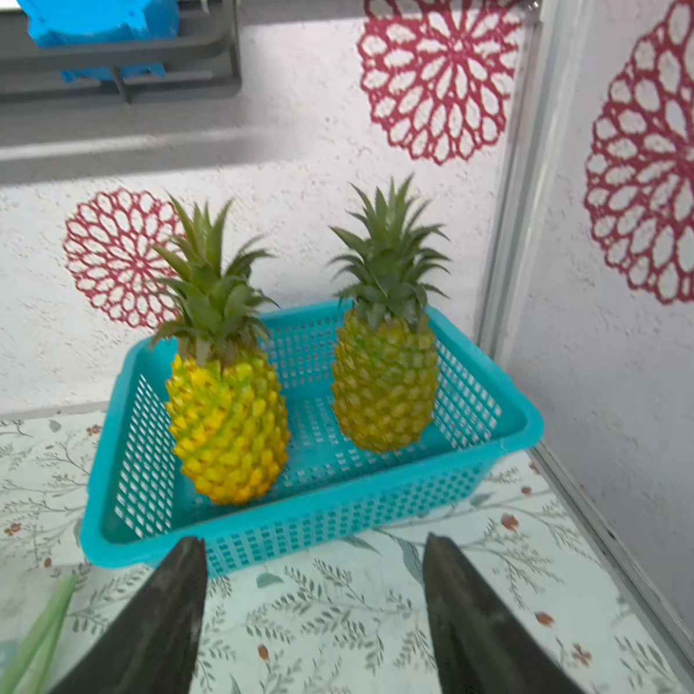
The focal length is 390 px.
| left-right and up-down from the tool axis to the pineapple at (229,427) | Left 7.4 cm, down 11.8 cm |
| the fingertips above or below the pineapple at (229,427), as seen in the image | Below |
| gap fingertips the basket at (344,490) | 18.4 cm |
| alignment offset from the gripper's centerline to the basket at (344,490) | Right 1.9 cm, down 12.1 cm |
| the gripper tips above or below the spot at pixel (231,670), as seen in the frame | Above |
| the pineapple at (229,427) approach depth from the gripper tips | 19.7 cm |
